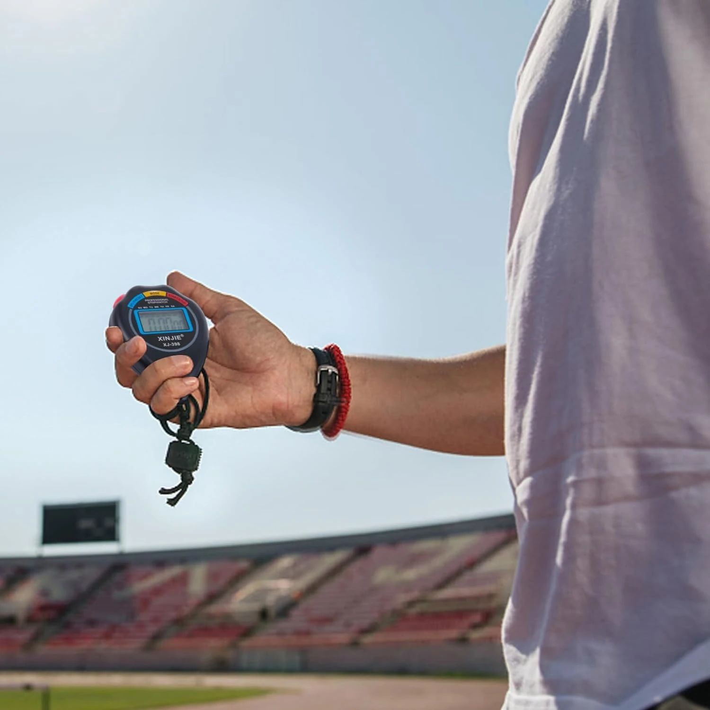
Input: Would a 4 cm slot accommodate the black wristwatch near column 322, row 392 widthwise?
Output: yep
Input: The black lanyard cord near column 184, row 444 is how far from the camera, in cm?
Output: The black lanyard cord near column 184, row 444 sits about 94 cm away.
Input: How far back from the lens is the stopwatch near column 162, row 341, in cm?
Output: 100 cm from the camera.
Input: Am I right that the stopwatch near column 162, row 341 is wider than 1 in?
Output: yep
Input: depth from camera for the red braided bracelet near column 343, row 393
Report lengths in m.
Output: 0.97 m from the camera.
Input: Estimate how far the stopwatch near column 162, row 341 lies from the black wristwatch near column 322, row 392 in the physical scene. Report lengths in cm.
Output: Best guess: 13 cm.
